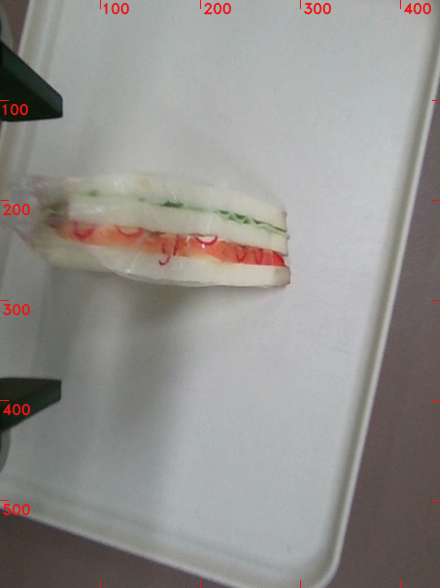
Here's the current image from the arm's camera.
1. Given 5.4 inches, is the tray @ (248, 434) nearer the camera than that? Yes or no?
no
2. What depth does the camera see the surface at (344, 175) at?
10.6 inches
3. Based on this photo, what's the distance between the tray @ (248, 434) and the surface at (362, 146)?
7.3 inches
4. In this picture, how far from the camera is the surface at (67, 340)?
11.3 inches
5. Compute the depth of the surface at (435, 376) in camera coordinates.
10.2 inches
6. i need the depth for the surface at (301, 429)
10.5 inches
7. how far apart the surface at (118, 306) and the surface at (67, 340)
1.6 inches
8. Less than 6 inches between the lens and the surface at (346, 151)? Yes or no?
no
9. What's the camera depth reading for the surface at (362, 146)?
10.6 inches
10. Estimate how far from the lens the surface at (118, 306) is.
11.2 inches
